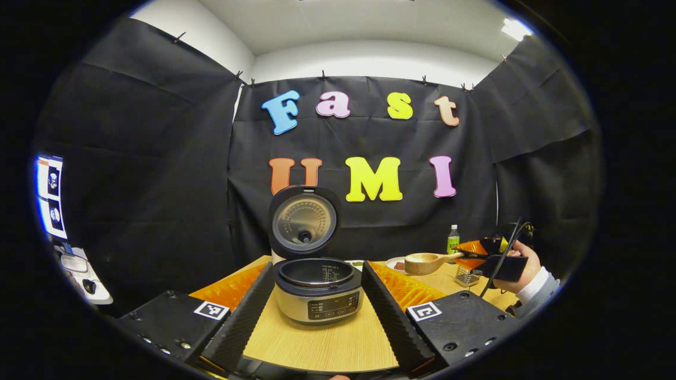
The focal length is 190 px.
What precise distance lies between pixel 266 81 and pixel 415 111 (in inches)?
46.23

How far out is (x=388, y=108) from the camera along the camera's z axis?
3.806ft

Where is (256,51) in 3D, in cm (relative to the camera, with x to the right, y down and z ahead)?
(-106.3, -212.6, 167.9)

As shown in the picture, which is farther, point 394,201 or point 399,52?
point 399,52

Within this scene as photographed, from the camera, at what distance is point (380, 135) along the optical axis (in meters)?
1.163

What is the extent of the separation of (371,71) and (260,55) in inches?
65.23

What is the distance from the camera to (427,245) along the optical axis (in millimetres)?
1074

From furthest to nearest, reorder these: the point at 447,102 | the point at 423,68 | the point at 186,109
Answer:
the point at 423,68 > the point at 447,102 > the point at 186,109

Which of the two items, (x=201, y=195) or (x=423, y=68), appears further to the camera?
(x=423, y=68)

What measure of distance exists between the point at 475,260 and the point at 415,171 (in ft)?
3.038

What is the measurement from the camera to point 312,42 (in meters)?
1.717

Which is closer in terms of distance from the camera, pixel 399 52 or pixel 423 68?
pixel 423 68

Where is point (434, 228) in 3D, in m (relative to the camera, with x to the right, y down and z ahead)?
(0.626, 0.288, 1.081)

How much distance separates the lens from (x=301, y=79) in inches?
45.65

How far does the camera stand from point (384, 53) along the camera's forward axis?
1.588m

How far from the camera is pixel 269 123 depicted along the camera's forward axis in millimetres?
1135

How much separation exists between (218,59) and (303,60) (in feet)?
3.214

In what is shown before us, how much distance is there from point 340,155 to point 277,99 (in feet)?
2.134

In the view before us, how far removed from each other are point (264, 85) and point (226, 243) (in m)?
1.308

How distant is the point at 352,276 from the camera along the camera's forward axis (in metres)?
0.420

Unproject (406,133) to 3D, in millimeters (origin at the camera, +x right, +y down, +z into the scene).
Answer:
(466, -429, 1160)

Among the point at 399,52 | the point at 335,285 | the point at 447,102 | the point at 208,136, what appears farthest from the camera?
the point at 399,52

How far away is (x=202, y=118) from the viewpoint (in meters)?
0.814
